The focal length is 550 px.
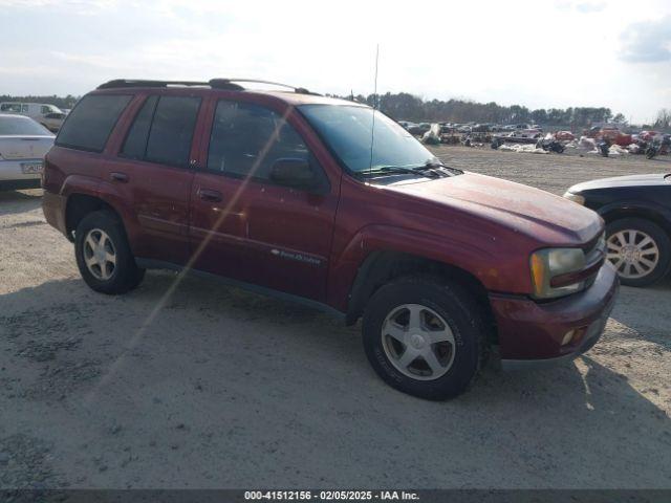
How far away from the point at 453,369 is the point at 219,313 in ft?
7.22

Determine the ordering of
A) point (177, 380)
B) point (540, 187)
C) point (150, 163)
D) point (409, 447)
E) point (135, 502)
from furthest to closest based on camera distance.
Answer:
point (540, 187), point (150, 163), point (177, 380), point (409, 447), point (135, 502)

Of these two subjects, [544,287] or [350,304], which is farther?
[350,304]

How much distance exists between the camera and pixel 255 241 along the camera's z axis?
390 cm

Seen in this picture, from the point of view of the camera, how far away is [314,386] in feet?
11.5

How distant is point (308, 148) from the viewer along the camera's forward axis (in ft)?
12.1

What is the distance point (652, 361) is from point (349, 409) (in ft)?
7.78

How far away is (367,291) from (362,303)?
92 mm

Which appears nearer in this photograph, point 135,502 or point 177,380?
point 135,502

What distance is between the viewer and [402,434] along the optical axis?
3010 mm

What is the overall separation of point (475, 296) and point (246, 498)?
5.63 feet

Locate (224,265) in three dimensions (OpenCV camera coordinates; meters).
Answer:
(-0.84, 0.11, 4.14)

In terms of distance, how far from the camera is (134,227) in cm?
457

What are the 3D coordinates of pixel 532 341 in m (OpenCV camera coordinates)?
(1.10, 0.50, 3.05)

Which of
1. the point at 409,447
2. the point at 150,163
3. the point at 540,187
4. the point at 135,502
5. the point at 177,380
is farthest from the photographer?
the point at 540,187

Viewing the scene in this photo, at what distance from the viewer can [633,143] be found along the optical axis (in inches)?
1681

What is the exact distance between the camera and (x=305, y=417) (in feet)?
10.3

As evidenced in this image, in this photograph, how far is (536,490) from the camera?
261 centimetres

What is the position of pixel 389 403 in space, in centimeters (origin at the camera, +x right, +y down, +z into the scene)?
(33, 92, 331)

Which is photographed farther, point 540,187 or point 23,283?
point 540,187

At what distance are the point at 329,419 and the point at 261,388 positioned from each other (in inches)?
21.5

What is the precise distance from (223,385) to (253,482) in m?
0.96

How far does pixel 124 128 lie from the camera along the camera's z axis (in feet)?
15.4
